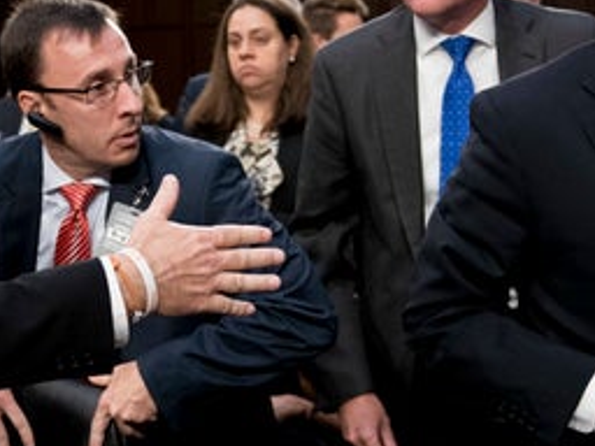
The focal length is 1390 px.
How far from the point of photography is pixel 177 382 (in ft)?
7.11

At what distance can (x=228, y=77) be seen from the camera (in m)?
4.22

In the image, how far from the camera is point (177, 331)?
2.34 m

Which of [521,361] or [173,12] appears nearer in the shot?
[521,361]

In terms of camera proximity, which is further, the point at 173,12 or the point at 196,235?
the point at 173,12

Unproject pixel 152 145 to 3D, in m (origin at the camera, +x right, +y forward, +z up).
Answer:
(-0.26, 2.49, 0.14)

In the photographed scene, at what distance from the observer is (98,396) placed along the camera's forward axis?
6.59 ft

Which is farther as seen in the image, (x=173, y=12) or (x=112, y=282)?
(x=173, y=12)

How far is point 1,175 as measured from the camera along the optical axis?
8.10 ft

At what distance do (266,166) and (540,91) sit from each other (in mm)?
2414

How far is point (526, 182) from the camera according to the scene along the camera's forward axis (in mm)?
1656

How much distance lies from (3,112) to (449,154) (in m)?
3.42

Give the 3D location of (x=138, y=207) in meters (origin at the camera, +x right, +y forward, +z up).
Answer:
(-0.28, 2.39, 0.03)

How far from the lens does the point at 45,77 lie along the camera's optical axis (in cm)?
243

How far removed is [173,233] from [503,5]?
113 centimetres

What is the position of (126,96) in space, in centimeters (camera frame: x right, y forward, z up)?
(-30, 242, 22)

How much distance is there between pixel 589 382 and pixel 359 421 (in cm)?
85

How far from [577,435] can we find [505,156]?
35 centimetres

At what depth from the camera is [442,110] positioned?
8.14 feet

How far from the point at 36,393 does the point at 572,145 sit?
84cm

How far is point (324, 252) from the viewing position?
2.51 metres
